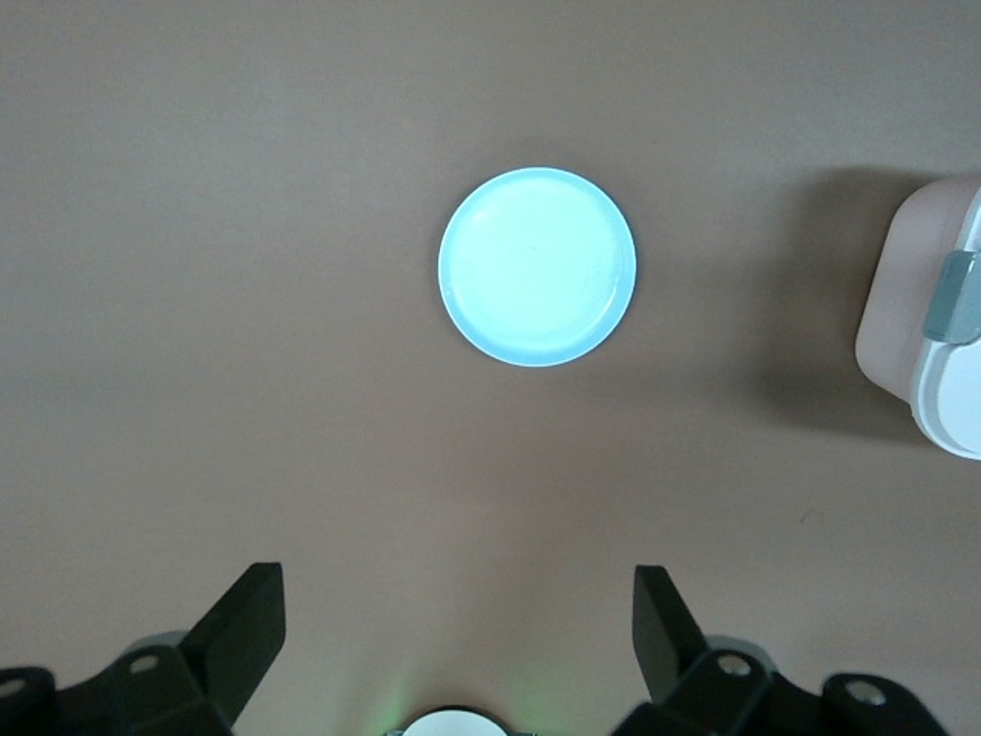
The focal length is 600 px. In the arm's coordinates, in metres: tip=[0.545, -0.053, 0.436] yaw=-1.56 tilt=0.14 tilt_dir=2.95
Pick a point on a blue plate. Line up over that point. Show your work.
Blue plate: pixel (537, 253)
Spot straight below the gripper: (497, 337)
Error right in the picture ≈ 0.039 m
Error up in the picture ≈ 0.080 m
Picture right, in the arm's axes = (cos(yaw), sin(yaw)) = (cos(-1.56), sin(-1.56)) = (0.011, -1.000)
Picture up, in the arm's axes = (-sin(yaw), cos(yaw)) = (1.000, 0.011)
Move = error right · picture right + error up · picture up = 0.039 · (0.011, -1.000) + 0.080 · (1.000, 0.011) = (0.080, -0.038) m
New position = tip + move = (0.545, -0.053) + (0.080, -0.038) = (0.625, -0.091) m
Length of the move = √(0.080² + (-0.038)²) = 0.089 m
Lined up to begin with (within 0.02 m)? 0.089 ≥ 0.02, so no
